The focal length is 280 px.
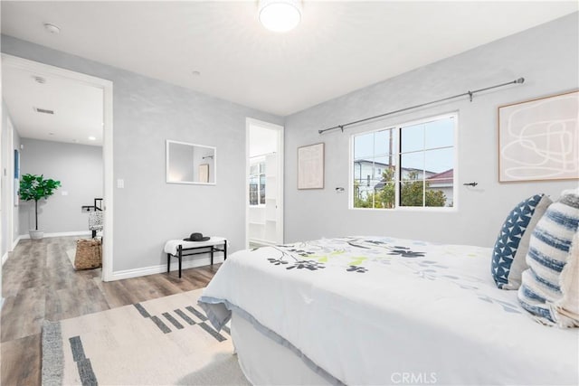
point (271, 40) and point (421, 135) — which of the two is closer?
point (271, 40)

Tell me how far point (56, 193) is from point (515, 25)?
31.0ft

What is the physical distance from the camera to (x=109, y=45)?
2.80 m

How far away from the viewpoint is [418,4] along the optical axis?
2195mm

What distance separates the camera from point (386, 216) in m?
3.50

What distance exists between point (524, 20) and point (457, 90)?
2.36ft

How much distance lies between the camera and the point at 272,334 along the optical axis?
3.92ft

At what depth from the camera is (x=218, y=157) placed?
13.7ft

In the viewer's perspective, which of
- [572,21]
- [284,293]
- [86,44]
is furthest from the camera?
[86,44]

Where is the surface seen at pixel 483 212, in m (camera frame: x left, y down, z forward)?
(-1.87, 0.19, 2.71)

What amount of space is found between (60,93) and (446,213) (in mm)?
5371

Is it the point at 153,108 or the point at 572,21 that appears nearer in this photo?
the point at 572,21

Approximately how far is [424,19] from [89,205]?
869 cm

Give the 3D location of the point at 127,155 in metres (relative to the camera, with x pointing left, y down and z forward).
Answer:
(1.95, -0.46, 3.37)

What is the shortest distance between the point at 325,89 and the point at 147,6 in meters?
2.29

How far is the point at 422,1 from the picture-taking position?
217cm

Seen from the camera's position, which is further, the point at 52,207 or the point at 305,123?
the point at 52,207

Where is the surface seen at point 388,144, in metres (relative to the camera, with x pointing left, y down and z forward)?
(-1.28, -0.63, 3.63)

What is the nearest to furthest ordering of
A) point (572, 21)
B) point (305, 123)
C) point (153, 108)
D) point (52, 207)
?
point (572, 21) < point (153, 108) < point (305, 123) < point (52, 207)

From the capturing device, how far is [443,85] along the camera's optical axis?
303cm

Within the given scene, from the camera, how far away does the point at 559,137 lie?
2.29 meters

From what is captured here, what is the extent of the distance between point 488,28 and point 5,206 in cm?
683

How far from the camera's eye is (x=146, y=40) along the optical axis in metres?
2.70
